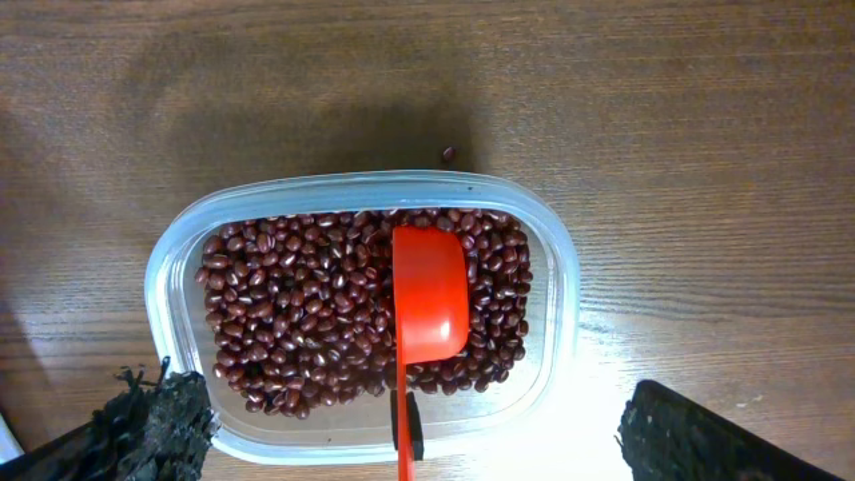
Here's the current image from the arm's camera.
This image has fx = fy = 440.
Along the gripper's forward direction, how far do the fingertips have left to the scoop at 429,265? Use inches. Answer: About 3 inches.
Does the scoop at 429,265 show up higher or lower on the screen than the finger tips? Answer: Higher.
